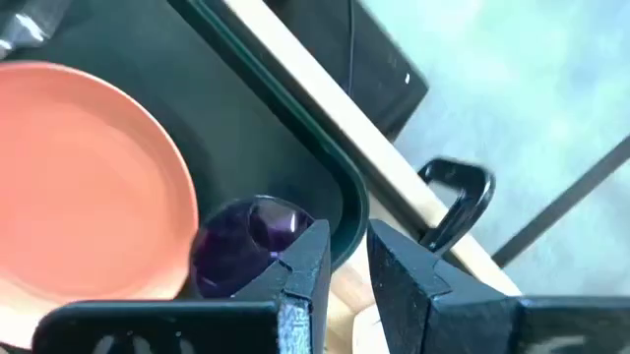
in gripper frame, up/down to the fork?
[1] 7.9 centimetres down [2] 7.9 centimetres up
2
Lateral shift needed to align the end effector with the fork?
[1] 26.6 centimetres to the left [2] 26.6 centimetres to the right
1
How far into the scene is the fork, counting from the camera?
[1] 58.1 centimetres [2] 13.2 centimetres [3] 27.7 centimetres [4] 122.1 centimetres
3
